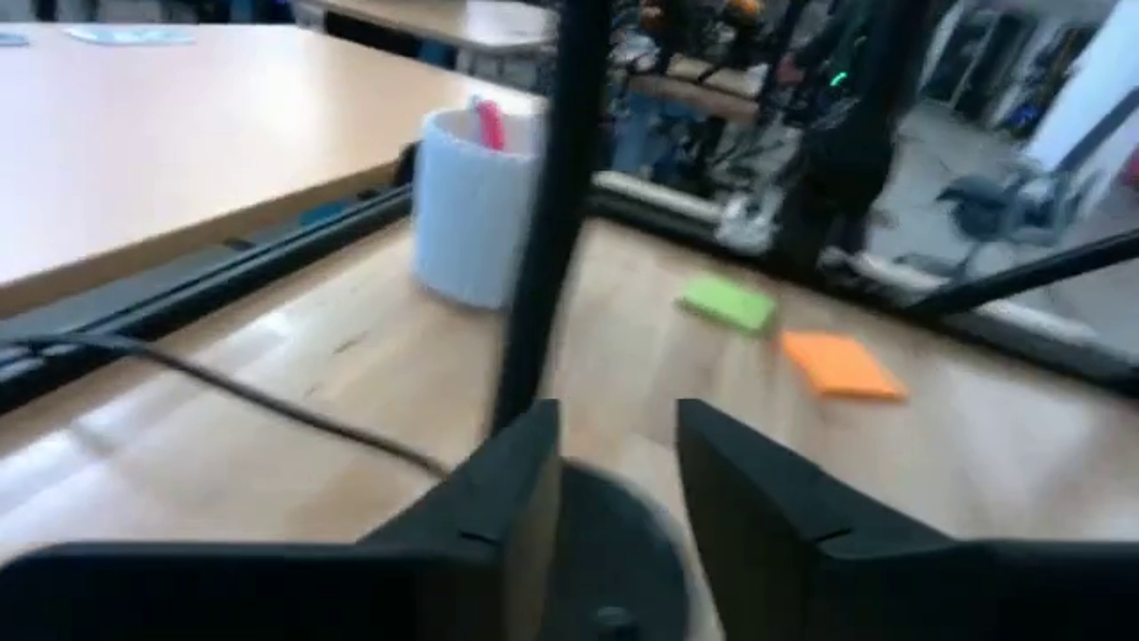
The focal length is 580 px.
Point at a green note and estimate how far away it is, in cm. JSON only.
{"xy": [714, 296], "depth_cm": 52.1}
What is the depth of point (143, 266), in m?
0.444
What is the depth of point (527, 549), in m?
0.069
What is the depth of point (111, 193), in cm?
49.2
